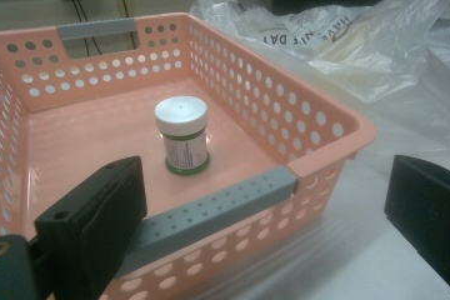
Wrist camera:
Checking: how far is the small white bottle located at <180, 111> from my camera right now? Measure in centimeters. 20.7 centimeters
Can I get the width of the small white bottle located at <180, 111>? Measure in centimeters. 3.3 centimeters
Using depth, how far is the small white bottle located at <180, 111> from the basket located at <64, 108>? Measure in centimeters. 18.8 centimeters
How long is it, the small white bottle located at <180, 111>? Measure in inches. 2.5 inches
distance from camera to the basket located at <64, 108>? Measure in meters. 0.309 meters
